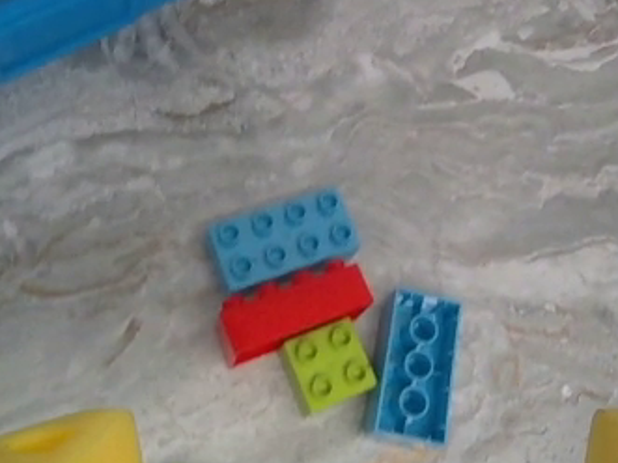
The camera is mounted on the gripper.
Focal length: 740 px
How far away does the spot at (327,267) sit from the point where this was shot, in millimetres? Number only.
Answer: 325
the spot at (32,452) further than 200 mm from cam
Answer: No
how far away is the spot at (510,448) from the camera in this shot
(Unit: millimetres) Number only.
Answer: 337
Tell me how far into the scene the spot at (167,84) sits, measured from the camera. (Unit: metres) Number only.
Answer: 0.370
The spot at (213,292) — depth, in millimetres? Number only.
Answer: 338
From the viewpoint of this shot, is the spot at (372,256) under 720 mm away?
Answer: Yes
